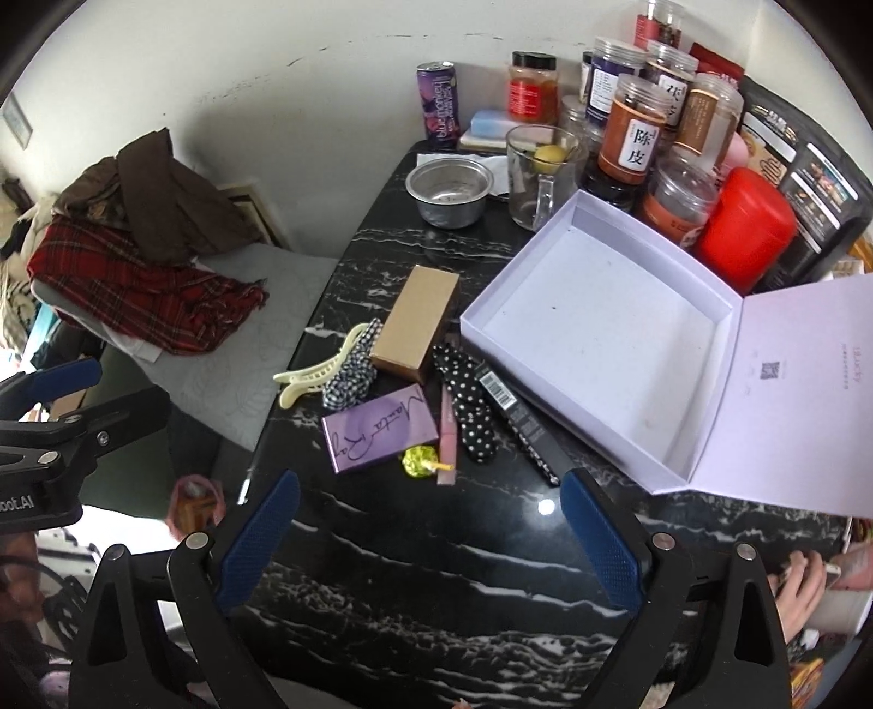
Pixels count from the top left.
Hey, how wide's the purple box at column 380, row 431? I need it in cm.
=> 5.0
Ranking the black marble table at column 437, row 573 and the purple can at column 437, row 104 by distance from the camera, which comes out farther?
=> purple can
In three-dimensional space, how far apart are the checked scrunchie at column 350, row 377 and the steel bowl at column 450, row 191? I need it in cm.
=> 26.9
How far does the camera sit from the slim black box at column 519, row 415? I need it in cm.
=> 25.1
